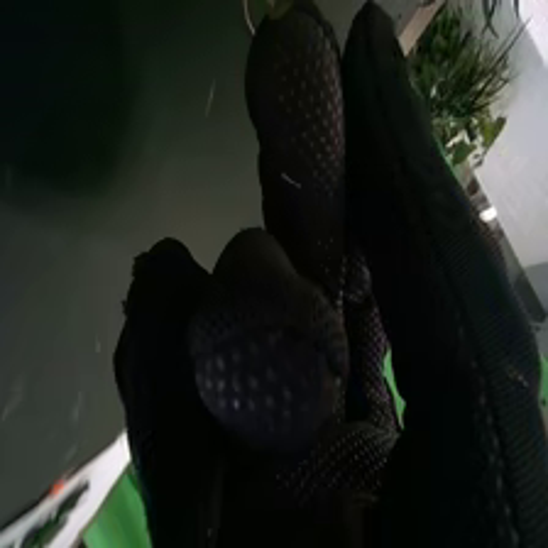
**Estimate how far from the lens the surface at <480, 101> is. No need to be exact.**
around 261 centimeters

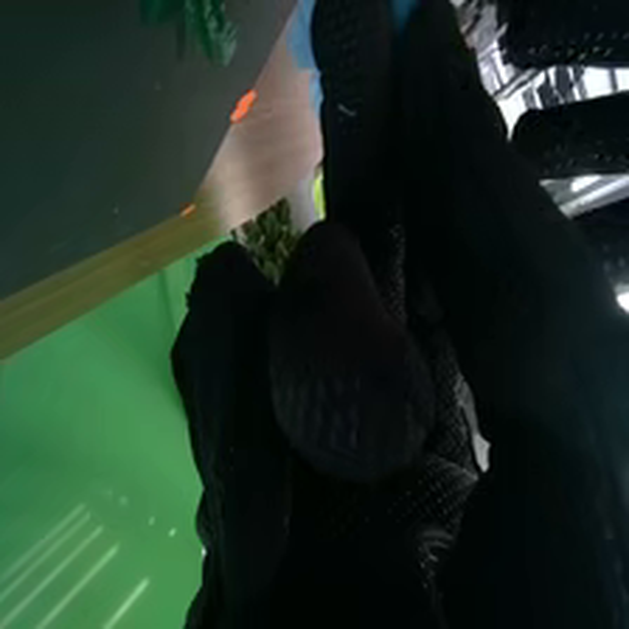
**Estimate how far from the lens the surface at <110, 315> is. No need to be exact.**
around 107 centimeters

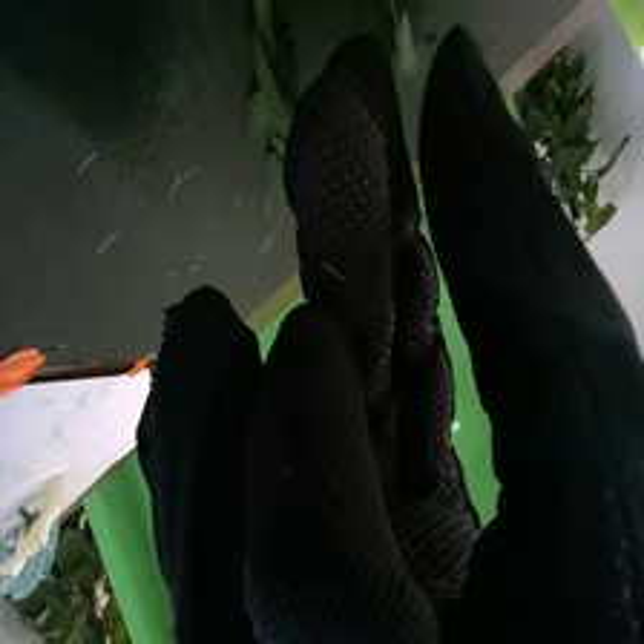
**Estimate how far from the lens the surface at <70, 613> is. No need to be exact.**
around 235 centimeters

